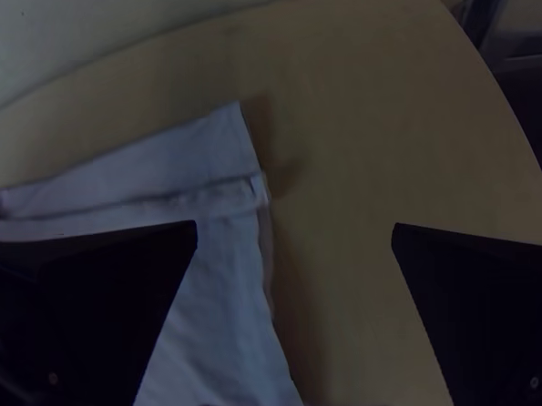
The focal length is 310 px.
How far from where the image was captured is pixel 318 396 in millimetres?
240

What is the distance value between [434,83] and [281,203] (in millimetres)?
221

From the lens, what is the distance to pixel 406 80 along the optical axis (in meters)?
0.31

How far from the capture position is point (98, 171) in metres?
0.34

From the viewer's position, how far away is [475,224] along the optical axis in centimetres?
25.5

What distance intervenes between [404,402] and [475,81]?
1.171ft

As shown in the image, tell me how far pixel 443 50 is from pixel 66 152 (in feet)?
1.71

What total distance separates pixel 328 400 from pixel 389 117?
0.28 meters

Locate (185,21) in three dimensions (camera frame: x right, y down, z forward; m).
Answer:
(-0.137, -0.271, 0.407)

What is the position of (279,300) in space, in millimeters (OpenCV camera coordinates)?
(6, 88, 272)

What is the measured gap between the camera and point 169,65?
1.242 feet

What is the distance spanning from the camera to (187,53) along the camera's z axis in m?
0.38

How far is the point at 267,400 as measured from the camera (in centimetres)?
23.9

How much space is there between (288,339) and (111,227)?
21.8cm

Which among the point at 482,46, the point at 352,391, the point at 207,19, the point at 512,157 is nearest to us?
the point at 352,391

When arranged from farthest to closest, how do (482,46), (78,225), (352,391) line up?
(482,46), (78,225), (352,391)

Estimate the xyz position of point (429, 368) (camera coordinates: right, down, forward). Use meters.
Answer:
(0.136, 0.156, 0.228)

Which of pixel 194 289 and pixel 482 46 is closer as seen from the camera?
pixel 194 289

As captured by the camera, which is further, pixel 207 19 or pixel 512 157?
pixel 207 19

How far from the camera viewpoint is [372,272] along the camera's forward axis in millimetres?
265

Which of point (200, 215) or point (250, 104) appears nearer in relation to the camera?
point (200, 215)

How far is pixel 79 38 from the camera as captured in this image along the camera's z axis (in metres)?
0.39

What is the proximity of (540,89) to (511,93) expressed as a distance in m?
0.23
